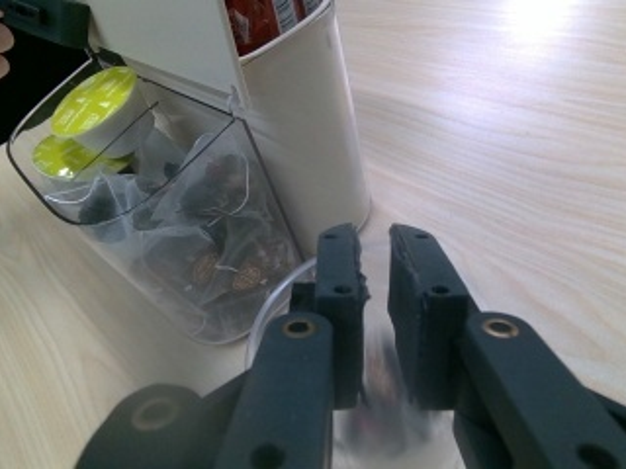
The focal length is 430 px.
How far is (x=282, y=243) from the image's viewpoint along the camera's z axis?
0.22 meters

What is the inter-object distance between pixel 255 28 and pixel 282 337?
0.15 metres

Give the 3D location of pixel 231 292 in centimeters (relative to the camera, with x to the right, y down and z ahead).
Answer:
(-4.0, 2.9, 21.5)

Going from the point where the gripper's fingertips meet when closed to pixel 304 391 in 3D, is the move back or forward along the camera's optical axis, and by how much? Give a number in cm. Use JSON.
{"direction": "back", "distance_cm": 5.4}

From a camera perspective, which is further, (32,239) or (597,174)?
(32,239)

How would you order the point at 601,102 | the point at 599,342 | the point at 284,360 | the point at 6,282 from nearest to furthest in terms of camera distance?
the point at 284,360, the point at 599,342, the point at 601,102, the point at 6,282

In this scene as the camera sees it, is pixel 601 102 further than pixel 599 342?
Yes

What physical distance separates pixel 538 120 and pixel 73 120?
29.8 cm

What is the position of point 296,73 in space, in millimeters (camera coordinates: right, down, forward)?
(-7, -67, 177)

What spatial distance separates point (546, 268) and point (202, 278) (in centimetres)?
17.7

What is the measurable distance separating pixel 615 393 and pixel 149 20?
25.3 centimetres

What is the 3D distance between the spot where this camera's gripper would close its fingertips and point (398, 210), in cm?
17.2

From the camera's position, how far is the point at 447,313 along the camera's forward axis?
0.08 m

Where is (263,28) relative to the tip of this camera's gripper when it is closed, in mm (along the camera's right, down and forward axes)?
(-35, -90, 61)

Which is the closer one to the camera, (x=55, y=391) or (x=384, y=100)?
(x=55, y=391)

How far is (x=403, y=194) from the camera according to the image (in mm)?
285

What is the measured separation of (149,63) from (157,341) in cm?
15.5

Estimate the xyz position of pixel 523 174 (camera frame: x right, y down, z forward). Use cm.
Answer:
(13.6, -3.9, 26.8)

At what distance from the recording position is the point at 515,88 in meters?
0.33

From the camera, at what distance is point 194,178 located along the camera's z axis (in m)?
0.17

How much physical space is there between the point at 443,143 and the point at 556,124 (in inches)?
3.13

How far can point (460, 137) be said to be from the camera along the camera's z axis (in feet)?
1.01

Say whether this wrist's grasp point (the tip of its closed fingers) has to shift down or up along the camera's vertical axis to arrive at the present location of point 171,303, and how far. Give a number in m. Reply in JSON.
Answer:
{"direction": "down", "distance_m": 0.027}

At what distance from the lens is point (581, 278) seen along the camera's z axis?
0.21 metres

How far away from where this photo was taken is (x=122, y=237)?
174mm

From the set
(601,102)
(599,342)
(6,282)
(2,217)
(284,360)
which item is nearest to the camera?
(284,360)

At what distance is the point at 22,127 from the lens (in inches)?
9.86
